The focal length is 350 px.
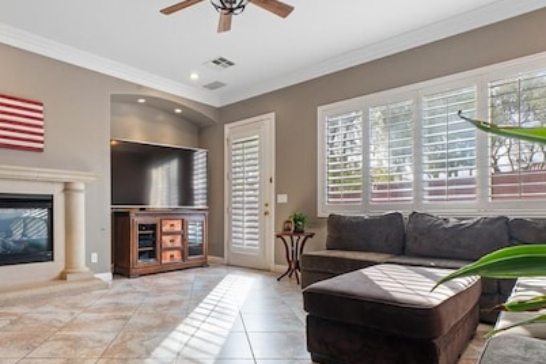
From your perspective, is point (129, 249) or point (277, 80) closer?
point (129, 249)

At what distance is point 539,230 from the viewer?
3371mm

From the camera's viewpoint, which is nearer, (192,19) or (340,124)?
(192,19)

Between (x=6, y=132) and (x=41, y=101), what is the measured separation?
56 centimetres

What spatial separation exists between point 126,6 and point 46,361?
10.1 ft

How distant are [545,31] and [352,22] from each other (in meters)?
1.62

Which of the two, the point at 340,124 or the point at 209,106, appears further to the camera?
the point at 209,106

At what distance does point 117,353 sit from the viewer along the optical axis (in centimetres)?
198

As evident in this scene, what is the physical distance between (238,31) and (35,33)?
2.19 m

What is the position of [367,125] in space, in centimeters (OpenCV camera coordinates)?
(108, -65, 460)

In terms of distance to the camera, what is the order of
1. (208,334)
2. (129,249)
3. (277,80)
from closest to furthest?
(208,334) → (129,249) → (277,80)

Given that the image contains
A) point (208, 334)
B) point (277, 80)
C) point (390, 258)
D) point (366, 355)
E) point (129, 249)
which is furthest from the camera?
point (277, 80)

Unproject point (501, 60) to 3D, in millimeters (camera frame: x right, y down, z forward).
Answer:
(2087, -1112, 3895)

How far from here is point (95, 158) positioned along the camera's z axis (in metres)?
4.20

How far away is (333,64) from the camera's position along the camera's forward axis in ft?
16.0

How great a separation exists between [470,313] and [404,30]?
3.07 metres

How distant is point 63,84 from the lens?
3920 millimetres

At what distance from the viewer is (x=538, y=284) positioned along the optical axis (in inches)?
91.9

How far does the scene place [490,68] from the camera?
3924 mm

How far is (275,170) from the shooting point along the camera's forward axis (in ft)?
17.5

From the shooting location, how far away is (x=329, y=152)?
487 centimetres

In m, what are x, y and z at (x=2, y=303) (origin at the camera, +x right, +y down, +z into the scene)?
(-2.56, 1.14, 2.84)

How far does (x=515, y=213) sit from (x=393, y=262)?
1.23 metres
